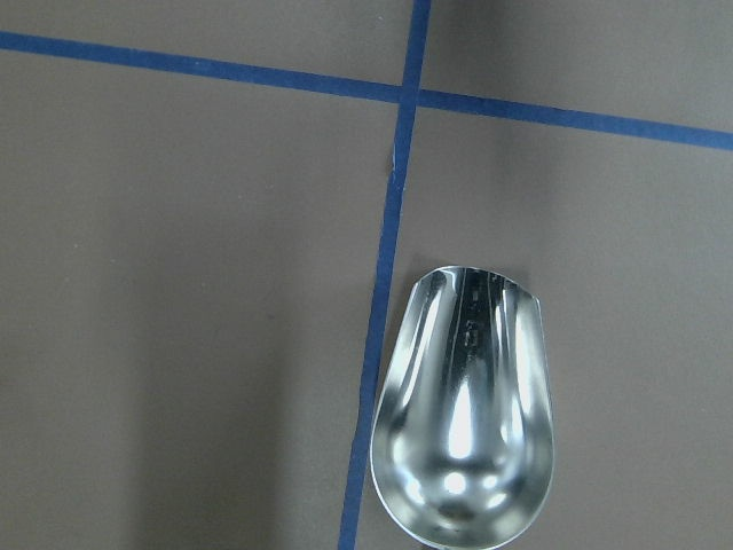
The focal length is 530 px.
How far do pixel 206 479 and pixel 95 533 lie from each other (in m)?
0.08

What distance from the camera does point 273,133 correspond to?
31.2 centimetres

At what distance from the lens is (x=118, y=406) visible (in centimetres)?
31.8

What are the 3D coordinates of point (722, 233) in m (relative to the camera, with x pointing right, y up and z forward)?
(0.217, 0.024, 0.322)

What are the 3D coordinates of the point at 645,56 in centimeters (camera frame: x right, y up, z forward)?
(16.6, 12.9, 31.5)

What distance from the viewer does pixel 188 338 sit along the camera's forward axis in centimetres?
31.7

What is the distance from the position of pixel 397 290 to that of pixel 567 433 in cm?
13.8

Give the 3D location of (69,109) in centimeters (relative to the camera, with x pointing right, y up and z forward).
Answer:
(-17.4, 9.6, 30.8)

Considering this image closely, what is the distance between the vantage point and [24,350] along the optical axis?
0.32 m

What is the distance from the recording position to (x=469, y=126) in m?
0.31

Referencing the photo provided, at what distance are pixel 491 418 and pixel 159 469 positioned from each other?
202 millimetres

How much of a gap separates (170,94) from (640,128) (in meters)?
0.28

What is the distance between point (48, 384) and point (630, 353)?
1.160 feet

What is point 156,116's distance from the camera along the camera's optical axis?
1.016ft

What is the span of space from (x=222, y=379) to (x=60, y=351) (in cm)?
9.8

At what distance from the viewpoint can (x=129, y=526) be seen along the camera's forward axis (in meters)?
0.32

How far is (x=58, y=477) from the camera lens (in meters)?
0.32

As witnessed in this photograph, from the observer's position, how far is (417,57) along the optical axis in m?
0.31
